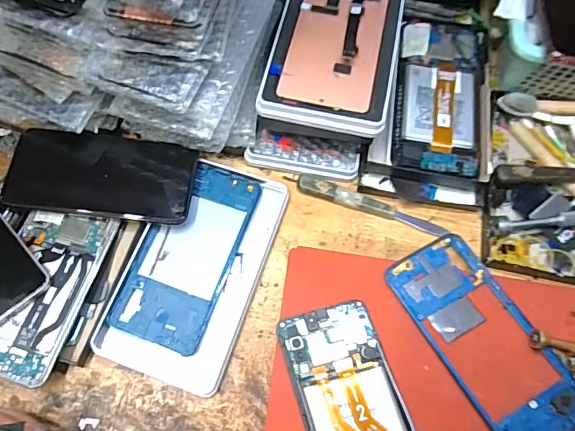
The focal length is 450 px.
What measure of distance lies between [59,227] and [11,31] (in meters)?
0.154

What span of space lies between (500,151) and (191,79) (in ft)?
0.922

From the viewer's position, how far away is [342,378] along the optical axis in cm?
32.9

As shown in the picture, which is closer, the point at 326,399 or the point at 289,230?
the point at 326,399

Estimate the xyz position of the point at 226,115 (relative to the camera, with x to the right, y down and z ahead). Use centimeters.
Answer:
(-5.1, -8.0, 36.3)

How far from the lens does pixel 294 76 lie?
14.32 inches

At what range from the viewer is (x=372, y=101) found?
1.178 ft

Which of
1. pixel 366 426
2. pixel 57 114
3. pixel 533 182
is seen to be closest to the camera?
pixel 366 426

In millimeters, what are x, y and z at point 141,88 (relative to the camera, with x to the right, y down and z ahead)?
(-106, -91, 320)

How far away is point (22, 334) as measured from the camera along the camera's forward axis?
308 mm

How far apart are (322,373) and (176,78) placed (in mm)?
239

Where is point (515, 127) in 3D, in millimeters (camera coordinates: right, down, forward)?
(204, -79, 441)

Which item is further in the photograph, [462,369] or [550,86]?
[550,86]

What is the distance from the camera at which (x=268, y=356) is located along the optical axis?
1.128 feet

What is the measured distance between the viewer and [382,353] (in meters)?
0.344

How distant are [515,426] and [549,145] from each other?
24.1 cm

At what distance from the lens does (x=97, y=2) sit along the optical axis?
305 millimetres

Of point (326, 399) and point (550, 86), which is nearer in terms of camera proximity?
point (326, 399)

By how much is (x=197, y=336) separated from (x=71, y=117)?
7.95 inches

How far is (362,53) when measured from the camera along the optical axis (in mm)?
383

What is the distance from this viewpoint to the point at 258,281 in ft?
1.204

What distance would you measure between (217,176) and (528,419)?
0.295 metres

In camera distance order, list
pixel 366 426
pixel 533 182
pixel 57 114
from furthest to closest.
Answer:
pixel 533 182
pixel 57 114
pixel 366 426
